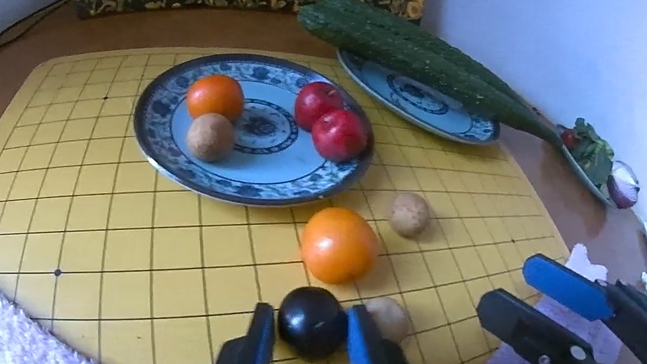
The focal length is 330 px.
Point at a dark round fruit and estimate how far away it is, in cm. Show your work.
Location: (312, 331)
Edges: (286, 295), (339, 349)
Size in the image = √((339 − 286)² + (349 − 295)²) = 76 px
Physical size ≈ 2.8 cm
Distance = focal length × physical size ÷ size in the image = 330 × 2.8 ÷ 76 = 12.2 cm
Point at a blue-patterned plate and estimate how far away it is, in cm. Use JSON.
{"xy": [268, 173], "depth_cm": 17.5}
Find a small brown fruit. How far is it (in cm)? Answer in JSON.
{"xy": [391, 319], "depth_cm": 12.6}
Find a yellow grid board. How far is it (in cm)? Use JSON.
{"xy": [119, 239], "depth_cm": 13.5}
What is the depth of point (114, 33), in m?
0.247
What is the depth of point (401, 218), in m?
0.168
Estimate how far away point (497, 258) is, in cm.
19.5
